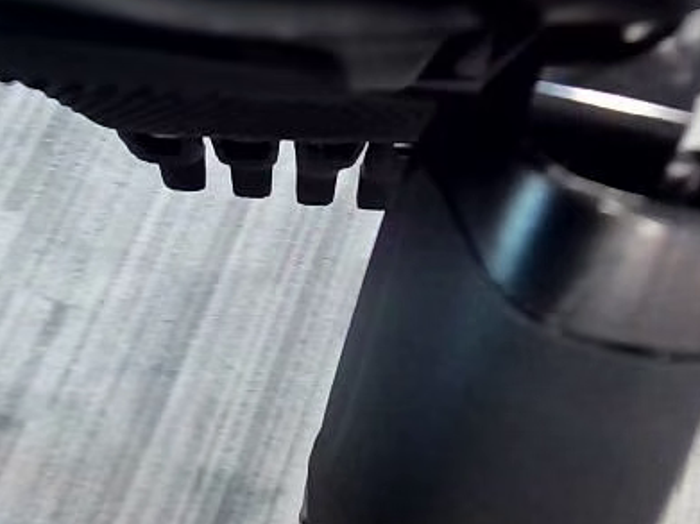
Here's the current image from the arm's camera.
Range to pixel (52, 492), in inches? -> about 18.6 inches
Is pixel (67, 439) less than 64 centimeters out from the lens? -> yes
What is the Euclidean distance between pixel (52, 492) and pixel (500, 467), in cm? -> about 54.0 centimeters
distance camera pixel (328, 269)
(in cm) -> about 59.3 centimeters
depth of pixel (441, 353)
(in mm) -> about 58 millimeters
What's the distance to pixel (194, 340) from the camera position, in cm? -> about 53.2 centimeters
